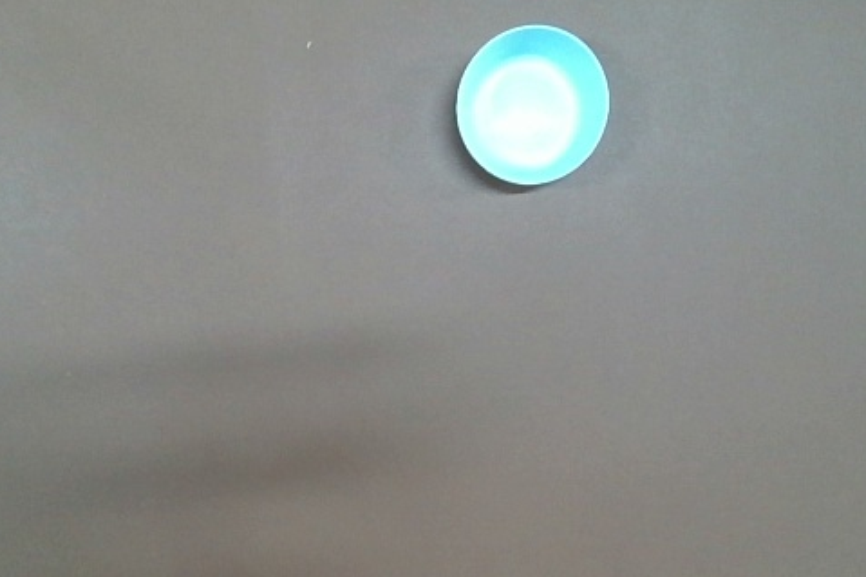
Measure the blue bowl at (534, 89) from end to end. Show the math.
Actual span: about 12.3 cm
Opposite edges: (476, 160), (589, 47)
Apparent span = sqrt((589 - 476)^2 + (160 - 47)^2) = 160 px
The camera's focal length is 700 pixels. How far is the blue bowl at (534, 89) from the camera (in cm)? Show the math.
Depth = focal length * actual span / apparent span = 700 * 12.3 / 160 = 53.8 cm
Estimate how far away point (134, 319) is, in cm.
63.9
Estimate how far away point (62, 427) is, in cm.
66.4
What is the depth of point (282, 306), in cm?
63.0
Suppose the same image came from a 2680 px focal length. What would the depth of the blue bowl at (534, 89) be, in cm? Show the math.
Depth = focal length * actual span / apparent span = 2680 * 12.3 / 160 = 206.0 cm
